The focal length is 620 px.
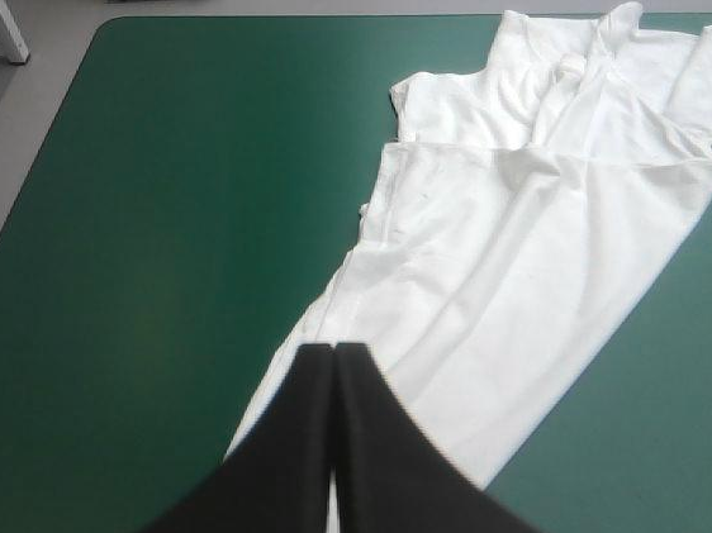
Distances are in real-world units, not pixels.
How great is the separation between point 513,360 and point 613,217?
17.0 cm

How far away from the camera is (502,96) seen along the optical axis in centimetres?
62.8

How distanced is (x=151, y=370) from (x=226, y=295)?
0.260 feet

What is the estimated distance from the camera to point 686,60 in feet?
2.175

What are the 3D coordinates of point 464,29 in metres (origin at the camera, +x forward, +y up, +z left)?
(0.698, 0.268, -0.122)

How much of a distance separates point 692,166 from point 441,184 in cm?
22.2

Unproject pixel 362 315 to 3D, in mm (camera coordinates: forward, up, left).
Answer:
(490, -38, -5)

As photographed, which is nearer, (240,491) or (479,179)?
(240,491)

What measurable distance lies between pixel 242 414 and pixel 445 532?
39.9cm

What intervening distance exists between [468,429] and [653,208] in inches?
10.52

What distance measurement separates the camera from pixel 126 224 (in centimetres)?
54.1

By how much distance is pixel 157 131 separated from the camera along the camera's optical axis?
60.7cm

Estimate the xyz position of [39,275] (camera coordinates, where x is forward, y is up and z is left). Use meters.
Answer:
(0.512, -0.007, 0.260)

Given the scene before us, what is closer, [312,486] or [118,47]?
[312,486]

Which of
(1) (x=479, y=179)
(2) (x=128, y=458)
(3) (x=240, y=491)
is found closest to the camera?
(3) (x=240, y=491)

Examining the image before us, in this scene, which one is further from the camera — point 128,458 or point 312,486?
point 128,458

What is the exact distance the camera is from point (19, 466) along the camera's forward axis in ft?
1.399

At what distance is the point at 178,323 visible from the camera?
1.595 ft

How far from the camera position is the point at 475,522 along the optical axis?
6.7 centimetres

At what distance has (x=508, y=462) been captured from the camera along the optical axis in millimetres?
430

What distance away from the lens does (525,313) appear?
0.487 m

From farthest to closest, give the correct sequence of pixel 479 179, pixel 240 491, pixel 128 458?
1. pixel 479 179
2. pixel 128 458
3. pixel 240 491

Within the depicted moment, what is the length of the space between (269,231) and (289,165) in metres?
0.079
